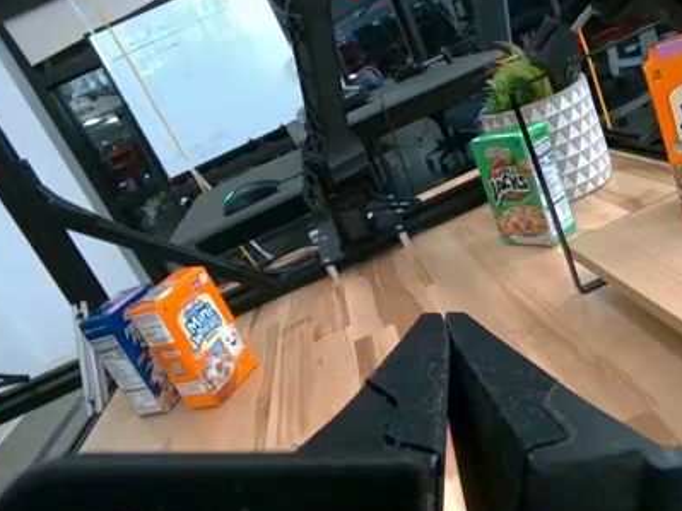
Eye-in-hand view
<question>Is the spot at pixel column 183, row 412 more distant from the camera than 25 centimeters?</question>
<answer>Yes.</answer>
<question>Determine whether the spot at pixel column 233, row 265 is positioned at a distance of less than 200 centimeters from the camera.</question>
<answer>Yes.</answer>
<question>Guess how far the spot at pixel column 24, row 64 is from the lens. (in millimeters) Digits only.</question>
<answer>2927</answer>
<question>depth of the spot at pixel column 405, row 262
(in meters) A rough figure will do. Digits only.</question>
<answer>0.70</answer>
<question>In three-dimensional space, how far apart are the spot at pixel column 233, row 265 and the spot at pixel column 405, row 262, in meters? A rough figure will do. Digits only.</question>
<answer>0.24</answer>
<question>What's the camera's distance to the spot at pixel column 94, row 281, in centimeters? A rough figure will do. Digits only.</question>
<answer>79</answer>
